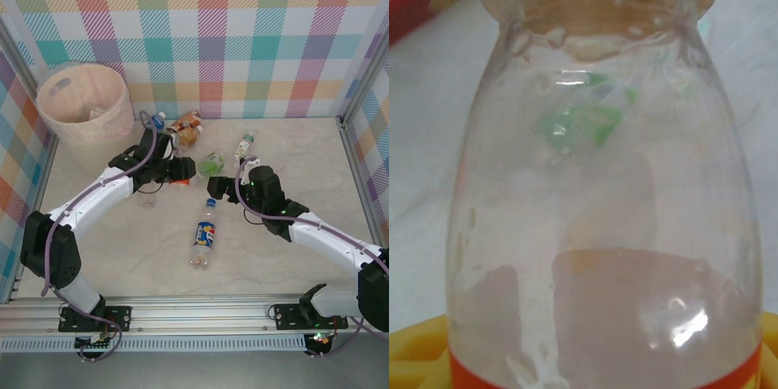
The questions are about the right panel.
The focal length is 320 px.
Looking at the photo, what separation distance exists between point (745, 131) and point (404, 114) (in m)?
0.371

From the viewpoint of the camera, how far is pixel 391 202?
233 millimetres

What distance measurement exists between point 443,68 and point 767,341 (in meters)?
0.282

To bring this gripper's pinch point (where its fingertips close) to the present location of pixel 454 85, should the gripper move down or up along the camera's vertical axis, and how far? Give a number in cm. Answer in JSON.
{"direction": "up", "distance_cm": 12.4}

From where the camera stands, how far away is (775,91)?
430 millimetres

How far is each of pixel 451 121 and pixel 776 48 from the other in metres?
0.460

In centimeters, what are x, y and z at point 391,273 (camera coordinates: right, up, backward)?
(-13.2, -5.4, -22.6)

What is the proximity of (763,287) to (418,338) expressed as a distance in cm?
39.1

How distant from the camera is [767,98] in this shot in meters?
0.420

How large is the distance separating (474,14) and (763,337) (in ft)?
1.026

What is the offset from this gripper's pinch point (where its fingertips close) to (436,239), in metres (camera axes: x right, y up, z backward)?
(-0.115, 0.002, -0.148)

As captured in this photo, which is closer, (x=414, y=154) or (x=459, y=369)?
(x=459, y=369)

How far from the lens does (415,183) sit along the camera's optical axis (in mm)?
241

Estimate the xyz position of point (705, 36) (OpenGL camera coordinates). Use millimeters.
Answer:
(154, 200, -390)

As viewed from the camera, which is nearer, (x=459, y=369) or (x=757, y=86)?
(x=459, y=369)

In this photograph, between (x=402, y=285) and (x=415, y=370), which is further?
(x=402, y=285)

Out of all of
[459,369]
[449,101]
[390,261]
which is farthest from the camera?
[449,101]

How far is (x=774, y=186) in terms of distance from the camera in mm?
397

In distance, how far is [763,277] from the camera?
14.30 inches

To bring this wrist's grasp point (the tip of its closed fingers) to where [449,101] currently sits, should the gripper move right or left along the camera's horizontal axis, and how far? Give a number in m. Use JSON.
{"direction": "left", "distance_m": 0.113}

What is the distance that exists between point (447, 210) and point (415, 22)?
140 mm

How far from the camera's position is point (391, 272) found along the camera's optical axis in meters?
0.226

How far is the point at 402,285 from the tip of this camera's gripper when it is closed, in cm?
19.1

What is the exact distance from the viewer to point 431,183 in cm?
24.5

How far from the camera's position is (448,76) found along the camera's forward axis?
0.861ft

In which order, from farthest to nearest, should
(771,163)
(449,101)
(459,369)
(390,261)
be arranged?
1. (771,163)
2. (449,101)
3. (390,261)
4. (459,369)

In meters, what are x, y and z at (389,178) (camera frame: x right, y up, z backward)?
(-0.139, 0.012, -0.235)
